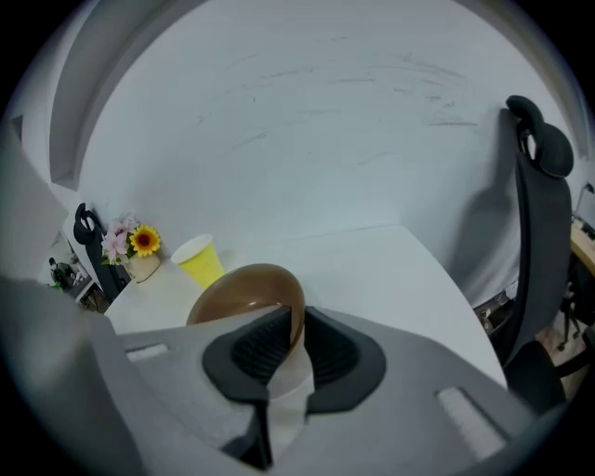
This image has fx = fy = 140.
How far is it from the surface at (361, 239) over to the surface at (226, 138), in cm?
From the surface at (361, 239) to the surface at (226, 138) it is 29.3 centimetres.
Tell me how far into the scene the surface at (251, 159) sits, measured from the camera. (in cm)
The surface at (251, 159) has a depth from the camera of 21.0 centimetres.
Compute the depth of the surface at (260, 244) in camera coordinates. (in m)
Looking through the camera, the surface at (260, 244) is about 0.301 metres away.
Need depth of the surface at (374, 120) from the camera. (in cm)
The camera is separated from the surface at (374, 120) by 16.1 centimetres.
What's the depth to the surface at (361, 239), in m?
The distance between the lens and the surface at (361, 239) is 0.241 metres.
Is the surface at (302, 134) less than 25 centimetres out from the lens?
Yes.
